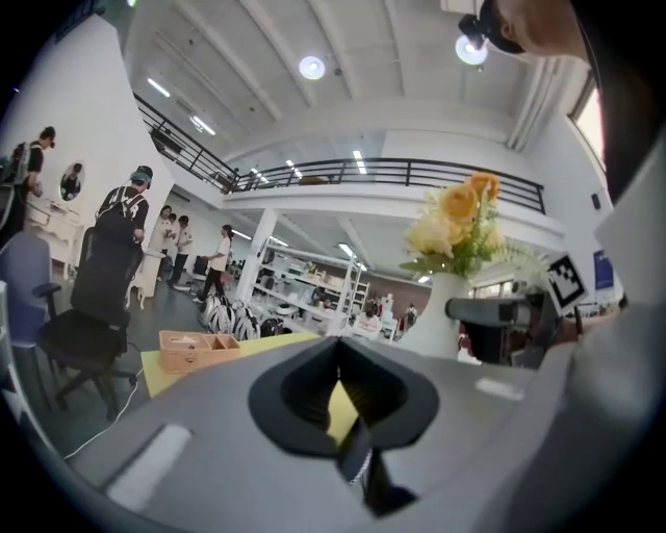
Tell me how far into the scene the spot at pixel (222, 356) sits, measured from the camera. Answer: 0.51 m
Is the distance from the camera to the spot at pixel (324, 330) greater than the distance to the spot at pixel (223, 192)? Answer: nope
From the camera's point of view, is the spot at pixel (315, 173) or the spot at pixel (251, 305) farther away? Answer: the spot at pixel (315, 173)
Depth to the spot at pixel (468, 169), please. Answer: 2.20 m
